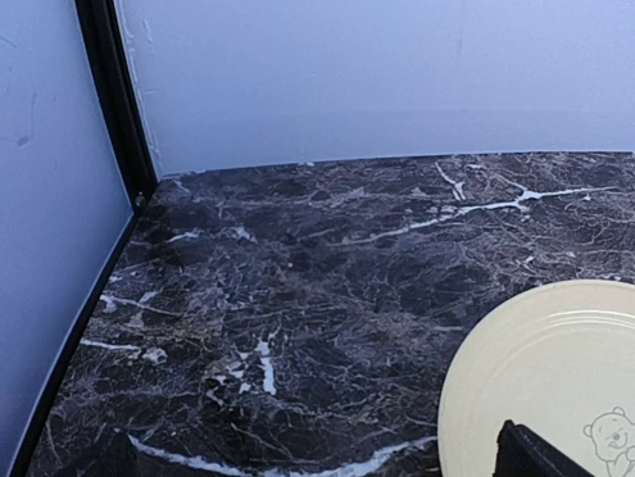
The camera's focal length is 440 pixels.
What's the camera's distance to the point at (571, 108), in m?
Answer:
Seen from the camera, the point at (571, 108) lies at a depth of 0.436 m.
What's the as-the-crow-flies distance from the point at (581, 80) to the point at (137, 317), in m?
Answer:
The distance from the point at (581, 80) to the point at (137, 317) is 0.500 m.
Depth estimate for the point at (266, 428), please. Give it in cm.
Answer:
The point at (266, 428) has a depth from the camera of 21.0 cm.
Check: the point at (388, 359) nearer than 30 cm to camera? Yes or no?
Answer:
Yes
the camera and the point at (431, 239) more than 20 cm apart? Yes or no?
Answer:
Yes
